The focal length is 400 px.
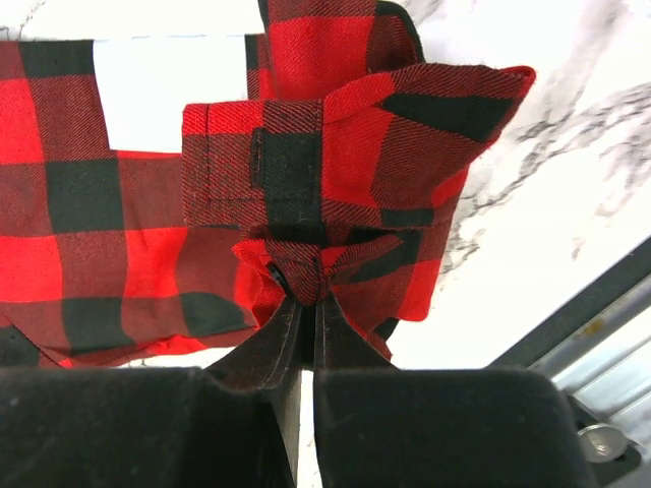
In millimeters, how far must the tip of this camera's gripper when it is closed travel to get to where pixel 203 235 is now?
88

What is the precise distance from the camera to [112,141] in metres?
0.197

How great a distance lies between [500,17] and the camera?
0.544 feet

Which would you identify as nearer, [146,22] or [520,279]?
[146,22]

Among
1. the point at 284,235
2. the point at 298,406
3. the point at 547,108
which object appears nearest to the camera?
the point at 298,406

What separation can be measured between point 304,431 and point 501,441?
0.097 meters

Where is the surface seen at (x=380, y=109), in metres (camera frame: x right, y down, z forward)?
(0.016, -0.040, 0.118)

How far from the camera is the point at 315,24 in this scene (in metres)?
0.136

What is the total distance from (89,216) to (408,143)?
0.566 feet

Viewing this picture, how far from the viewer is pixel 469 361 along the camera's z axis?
232 mm

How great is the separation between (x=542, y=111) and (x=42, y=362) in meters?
0.301

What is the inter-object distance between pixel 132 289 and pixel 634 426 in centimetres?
30.8

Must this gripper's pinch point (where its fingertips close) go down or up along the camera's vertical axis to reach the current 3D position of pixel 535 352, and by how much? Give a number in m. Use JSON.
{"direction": "down", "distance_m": 0.042}

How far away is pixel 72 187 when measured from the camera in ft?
0.665

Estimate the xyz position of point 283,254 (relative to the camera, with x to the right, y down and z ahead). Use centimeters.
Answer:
(-1.4, 0.3, 12.8)

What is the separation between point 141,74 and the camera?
18.6 centimetres

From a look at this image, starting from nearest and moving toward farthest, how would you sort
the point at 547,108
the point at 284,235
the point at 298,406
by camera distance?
the point at 298,406, the point at 284,235, the point at 547,108

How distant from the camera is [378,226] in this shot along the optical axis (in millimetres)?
132

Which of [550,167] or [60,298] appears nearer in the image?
[550,167]

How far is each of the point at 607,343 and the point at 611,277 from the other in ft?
0.139

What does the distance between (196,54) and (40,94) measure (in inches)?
3.12

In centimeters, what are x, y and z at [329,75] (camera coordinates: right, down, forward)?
(0.0, -6.1, 14.2)

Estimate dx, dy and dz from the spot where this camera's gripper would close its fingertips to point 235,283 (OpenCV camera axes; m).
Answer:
(-0.044, 0.000, 0.065)

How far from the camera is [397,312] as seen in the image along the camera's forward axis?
0.177 meters

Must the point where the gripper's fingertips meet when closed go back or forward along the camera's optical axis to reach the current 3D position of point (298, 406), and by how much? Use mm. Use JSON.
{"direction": "back", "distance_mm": 44}

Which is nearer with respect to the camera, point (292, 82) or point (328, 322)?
point (328, 322)

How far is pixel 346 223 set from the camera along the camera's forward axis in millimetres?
127
